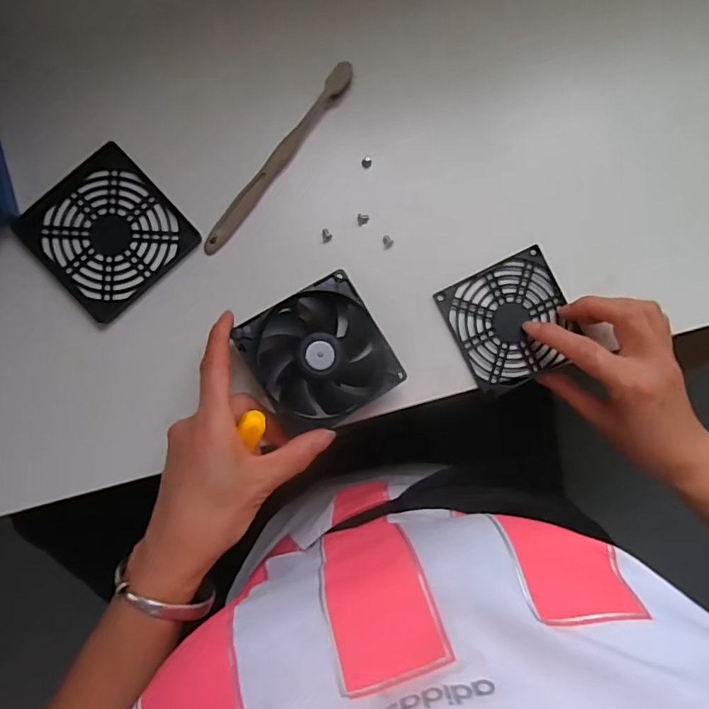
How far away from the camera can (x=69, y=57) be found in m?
0.370

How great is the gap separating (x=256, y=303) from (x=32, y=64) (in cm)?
23.7

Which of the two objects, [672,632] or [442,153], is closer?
[672,632]

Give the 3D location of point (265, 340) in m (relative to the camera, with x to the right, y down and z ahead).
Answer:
(-0.064, -0.010, 0.362)

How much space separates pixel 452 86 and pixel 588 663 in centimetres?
39.6

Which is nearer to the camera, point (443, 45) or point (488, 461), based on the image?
point (443, 45)

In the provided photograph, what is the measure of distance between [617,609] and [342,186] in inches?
12.50

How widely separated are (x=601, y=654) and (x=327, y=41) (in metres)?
0.432

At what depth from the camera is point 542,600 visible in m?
0.237

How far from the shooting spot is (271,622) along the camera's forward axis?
258 mm

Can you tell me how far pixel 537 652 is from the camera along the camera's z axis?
220mm

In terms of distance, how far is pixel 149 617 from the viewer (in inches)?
11.60

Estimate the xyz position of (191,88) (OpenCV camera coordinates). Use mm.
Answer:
(-124, -203, 385)

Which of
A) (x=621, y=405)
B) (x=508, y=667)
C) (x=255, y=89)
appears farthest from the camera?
(x=255, y=89)

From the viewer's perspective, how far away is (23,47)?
1.198ft

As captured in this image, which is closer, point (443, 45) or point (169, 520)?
point (169, 520)

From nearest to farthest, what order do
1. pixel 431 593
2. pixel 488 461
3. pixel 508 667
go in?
pixel 508 667 → pixel 431 593 → pixel 488 461

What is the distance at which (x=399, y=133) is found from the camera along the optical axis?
393mm

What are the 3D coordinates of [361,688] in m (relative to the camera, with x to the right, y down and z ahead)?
(0.003, 0.152, 0.229)

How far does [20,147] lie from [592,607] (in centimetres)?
46.7

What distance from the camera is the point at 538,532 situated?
0.268 m

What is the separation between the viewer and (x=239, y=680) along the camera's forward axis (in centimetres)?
23.7

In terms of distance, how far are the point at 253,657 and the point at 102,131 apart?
364 mm
